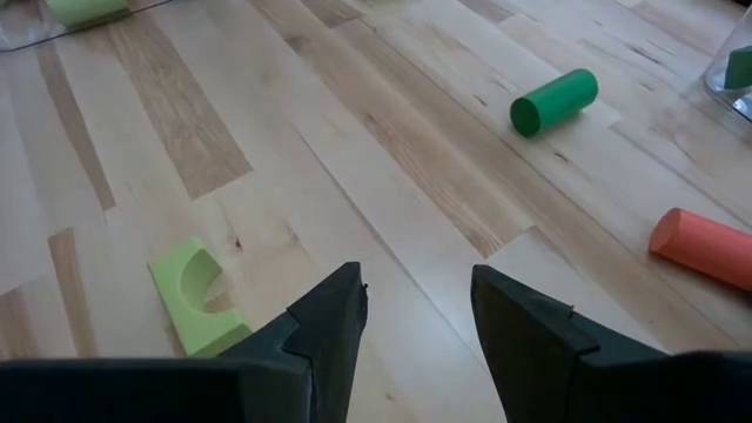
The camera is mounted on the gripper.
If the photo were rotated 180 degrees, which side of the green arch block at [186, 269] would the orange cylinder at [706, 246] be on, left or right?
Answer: Left.
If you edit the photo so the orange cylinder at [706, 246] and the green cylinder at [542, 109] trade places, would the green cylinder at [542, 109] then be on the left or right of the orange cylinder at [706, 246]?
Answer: Right.
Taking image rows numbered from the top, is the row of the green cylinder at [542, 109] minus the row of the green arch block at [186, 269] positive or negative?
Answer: Negative.
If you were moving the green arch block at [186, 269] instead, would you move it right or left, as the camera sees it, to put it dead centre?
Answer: Right.
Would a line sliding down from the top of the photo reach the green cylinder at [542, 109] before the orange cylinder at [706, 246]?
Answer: Yes.
